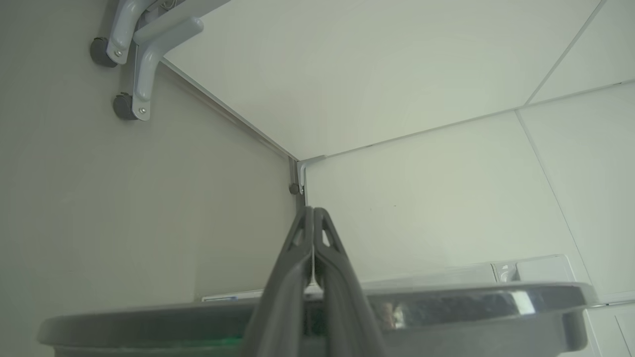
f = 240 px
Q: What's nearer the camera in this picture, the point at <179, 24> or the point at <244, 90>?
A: The point at <179, 24>.
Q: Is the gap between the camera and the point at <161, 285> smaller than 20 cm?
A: Nope.
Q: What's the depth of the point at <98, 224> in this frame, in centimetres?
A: About 44.7 cm.
